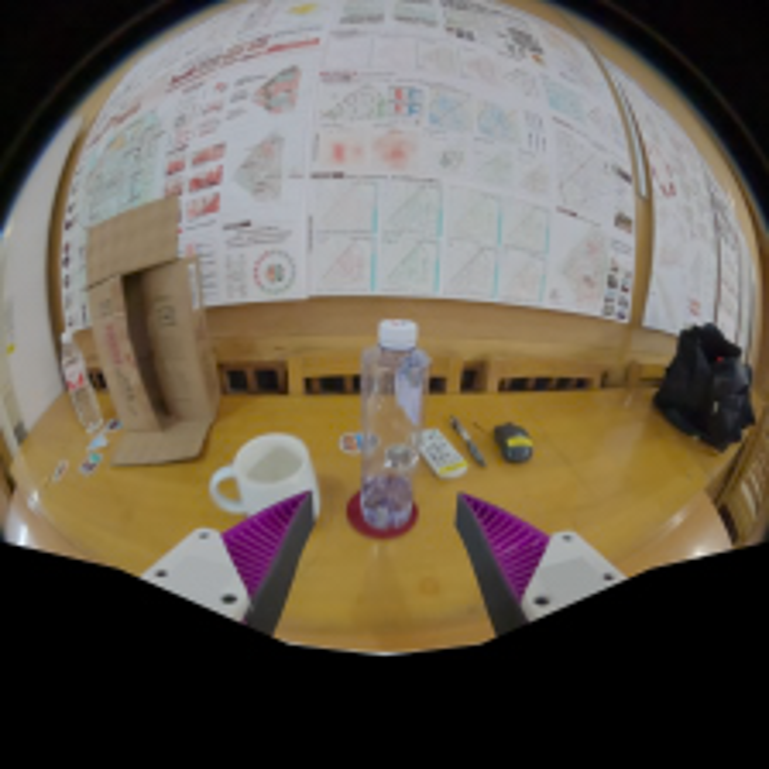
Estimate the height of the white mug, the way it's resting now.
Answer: It's 9.9cm tall.
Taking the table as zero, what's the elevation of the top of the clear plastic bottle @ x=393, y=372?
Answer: It reaches 23.5cm.
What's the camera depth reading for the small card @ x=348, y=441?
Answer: Roughly 48.1cm from the viewpoint.
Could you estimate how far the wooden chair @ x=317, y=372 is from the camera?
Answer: It's about 60.0cm away.
